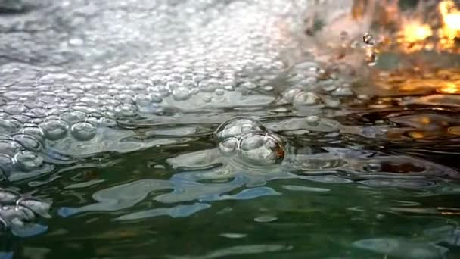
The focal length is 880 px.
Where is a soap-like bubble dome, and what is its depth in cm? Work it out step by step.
Pixel: (250, 142)
Endpoints: (216, 131), (284, 154)
Apparent size = sqrt((284 - 216)^2 + (154 - 131)^2) = 72 px
Physical size ≈ 3.0 cm
Depth = focal length * physical size / apparent size = 880 * 3.0 / 72 = 36.7 cm
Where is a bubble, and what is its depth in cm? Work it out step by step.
Pixel: (238, 128)
Endpoints: (216, 132), (262, 124)
Apparent size = sqrt((262 - 216)^2 + (132 - 124)^2) = 47 px
Physical size ≈ 2.0 cm
Depth = focal length * physical size / apparent size = 880 * 2.0 / 47 = 37.4 cm
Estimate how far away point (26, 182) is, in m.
0.34
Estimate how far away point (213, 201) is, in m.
0.32
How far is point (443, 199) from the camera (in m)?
0.32
